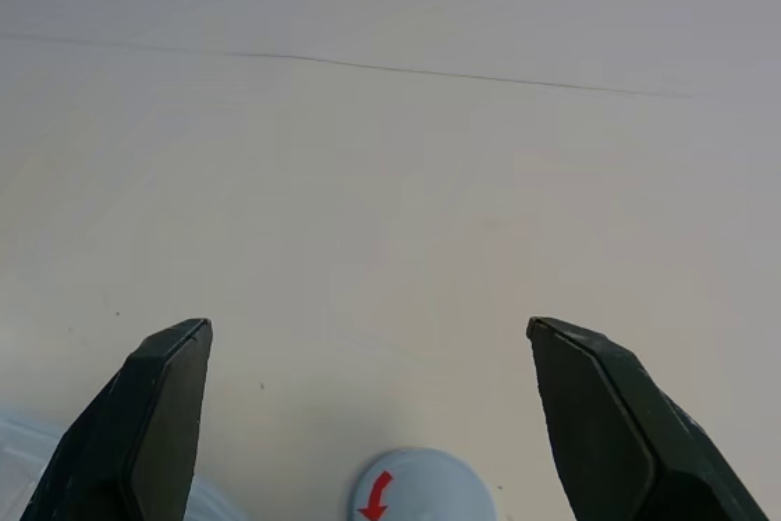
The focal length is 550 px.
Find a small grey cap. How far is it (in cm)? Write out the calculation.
Pixel: (414, 493)
Opposite edges: (350, 512), (491, 498)
Size in the image = sqrt((491 - 350)**2 + (512 - 498)**2) = 142 px
True size ~ 5.0 cm
Distance from the camera = focal length * true size / size in the image = 550 * 5.0 / 142 = 19.4 cm
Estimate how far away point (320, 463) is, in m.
0.212
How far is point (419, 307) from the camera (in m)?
0.262
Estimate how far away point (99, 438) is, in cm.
8.6
